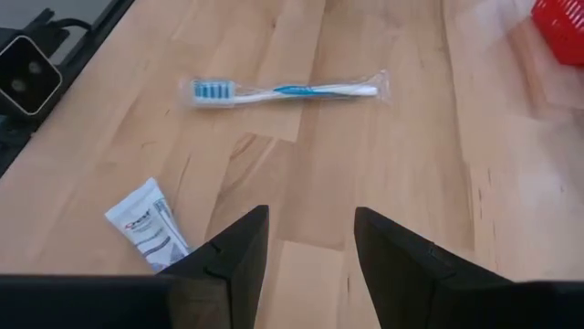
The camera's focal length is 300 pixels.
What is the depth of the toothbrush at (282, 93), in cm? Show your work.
Actual span ≈ 16.0 cm
Endpoints: (190, 93), (377, 93)
Span in the image = 377 − 190 = 187 px
Distance from the camera = focal length × actual span / span in the image = 300 × 16.0 / 187 = 25.7 cm
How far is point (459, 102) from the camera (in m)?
0.274
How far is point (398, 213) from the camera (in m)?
0.215
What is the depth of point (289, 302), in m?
0.180
